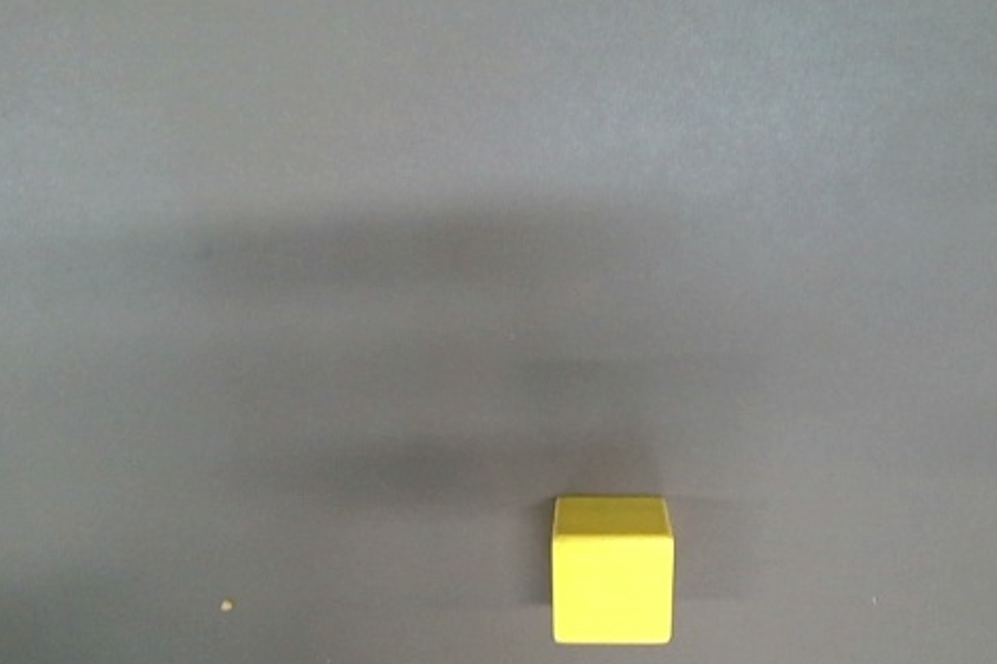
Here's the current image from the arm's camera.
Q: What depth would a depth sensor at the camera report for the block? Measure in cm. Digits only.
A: 33.9
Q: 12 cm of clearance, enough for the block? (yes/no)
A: Yes.
